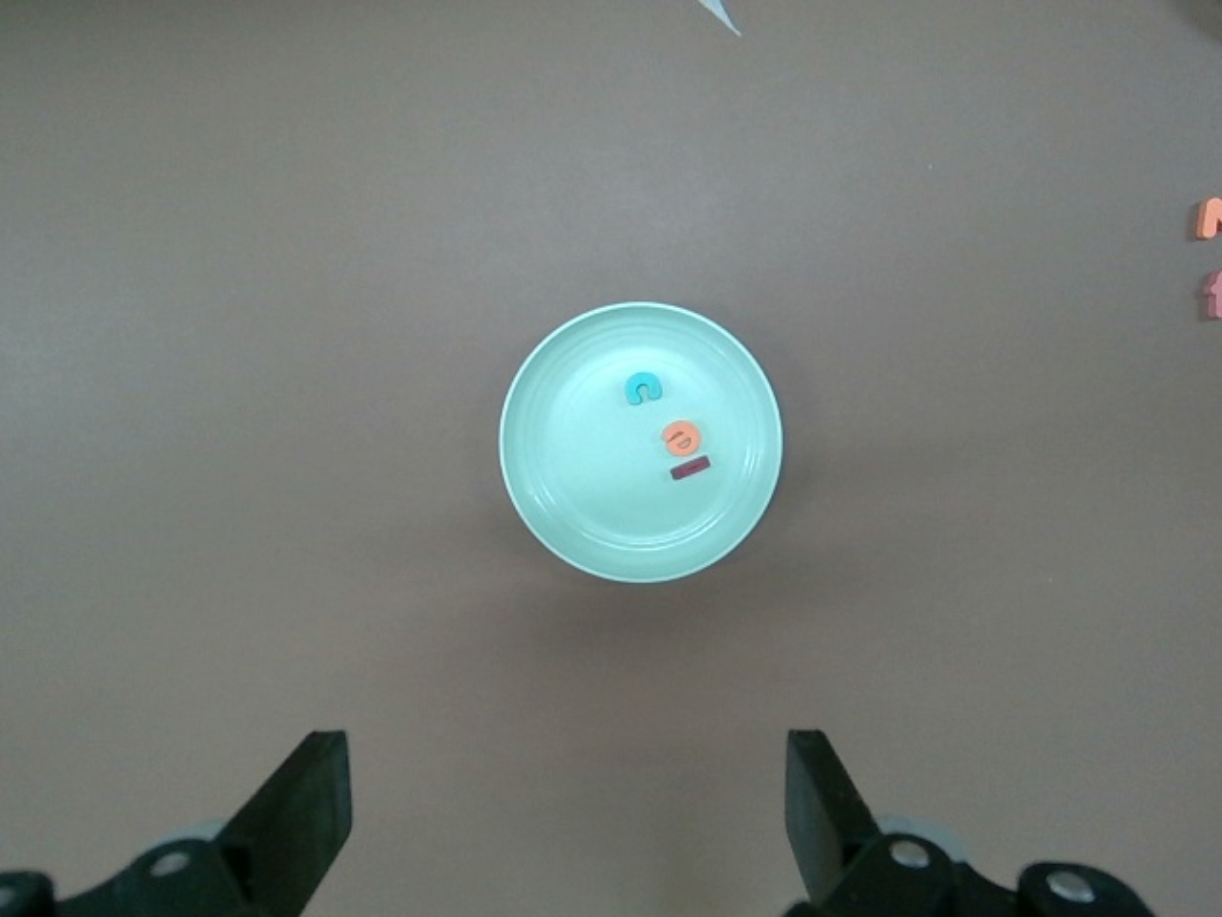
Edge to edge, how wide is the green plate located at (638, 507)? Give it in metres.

~0.196 m

